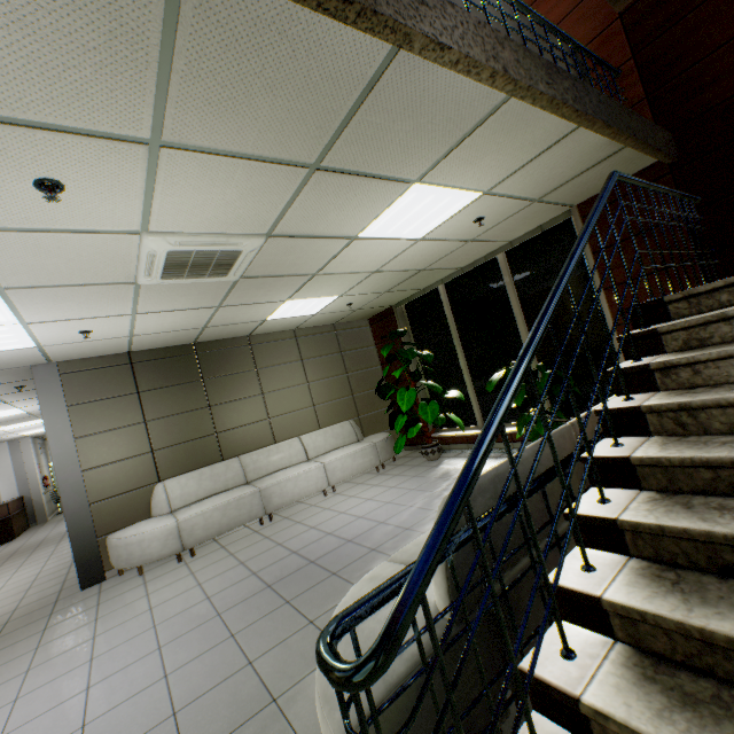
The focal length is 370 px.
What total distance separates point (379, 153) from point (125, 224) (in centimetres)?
190

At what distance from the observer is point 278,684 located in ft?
7.77

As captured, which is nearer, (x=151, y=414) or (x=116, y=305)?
(x=116, y=305)

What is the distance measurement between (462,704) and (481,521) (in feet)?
2.33

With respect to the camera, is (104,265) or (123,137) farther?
(104,265)

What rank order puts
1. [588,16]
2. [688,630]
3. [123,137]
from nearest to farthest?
[688,630], [123,137], [588,16]

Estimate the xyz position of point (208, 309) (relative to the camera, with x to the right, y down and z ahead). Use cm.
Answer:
(-216, -79, 500)

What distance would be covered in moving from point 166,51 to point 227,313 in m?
4.10

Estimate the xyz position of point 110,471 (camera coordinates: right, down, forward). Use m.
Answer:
(-3.93, 1.61, 5.62)

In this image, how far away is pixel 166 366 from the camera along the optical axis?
6332mm

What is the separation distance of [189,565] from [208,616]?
5.77 feet

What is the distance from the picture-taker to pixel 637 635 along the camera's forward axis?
1.32m

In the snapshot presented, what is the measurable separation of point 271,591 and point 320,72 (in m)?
4.17

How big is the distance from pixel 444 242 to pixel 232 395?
4.59m

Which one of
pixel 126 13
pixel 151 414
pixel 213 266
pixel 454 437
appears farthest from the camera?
pixel 454 437

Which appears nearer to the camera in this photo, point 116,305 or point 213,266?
point 213,266

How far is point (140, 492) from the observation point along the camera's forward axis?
577 cm

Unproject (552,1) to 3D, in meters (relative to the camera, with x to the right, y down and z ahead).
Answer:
(2.37, -4.68, 4.70)

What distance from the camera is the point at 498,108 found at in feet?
8.28

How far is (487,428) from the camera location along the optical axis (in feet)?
4.45

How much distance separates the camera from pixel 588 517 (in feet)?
5.39

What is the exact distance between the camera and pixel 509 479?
138 cm

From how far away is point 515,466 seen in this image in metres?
1.41
